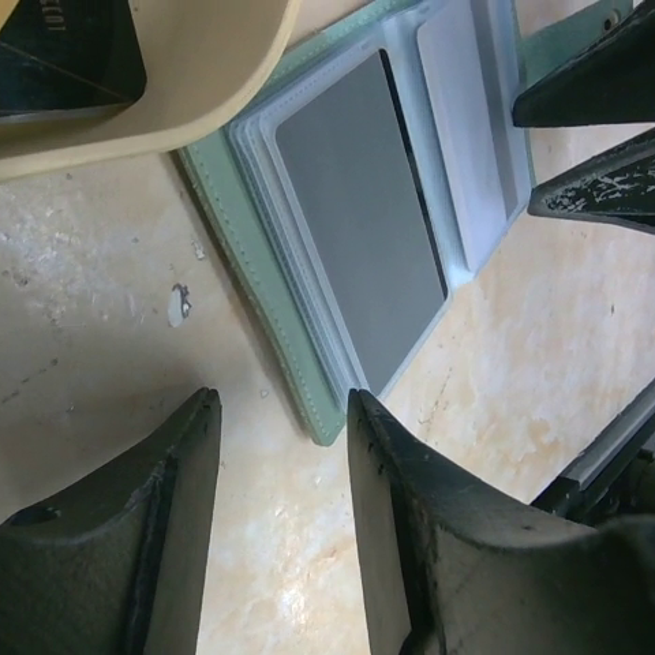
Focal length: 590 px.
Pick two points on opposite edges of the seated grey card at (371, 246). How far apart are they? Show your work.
True span ≈ 8.5 cm
Edges: (328, 89), (403, 363)
Apparent span = √((403 − 328)² + (363 − 89)²) = 284 px
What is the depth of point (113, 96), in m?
0.108
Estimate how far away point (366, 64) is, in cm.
15.8
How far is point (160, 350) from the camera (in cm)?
14.2
